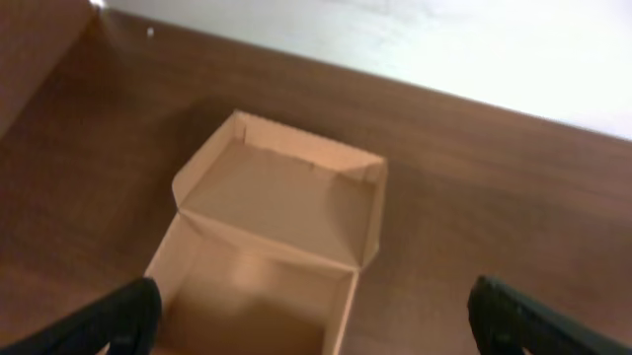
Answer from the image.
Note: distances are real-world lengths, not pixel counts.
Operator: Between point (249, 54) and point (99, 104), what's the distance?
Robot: It comes to 25 centimetres.
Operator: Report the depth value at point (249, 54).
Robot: About 55 centimetres from the camera.
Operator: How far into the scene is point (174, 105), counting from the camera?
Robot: Depth: 50 centimetres.
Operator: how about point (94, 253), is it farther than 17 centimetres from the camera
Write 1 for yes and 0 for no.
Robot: 1
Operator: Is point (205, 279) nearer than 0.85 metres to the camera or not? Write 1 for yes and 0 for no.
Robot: 1
